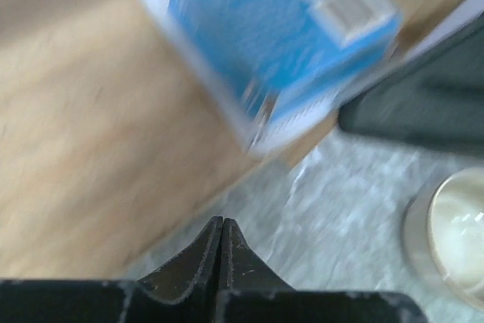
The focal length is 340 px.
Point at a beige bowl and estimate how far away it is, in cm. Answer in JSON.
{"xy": [459, 231], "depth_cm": 39.4}
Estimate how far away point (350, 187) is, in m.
0.391
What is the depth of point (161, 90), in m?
0.144
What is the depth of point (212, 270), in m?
0.089
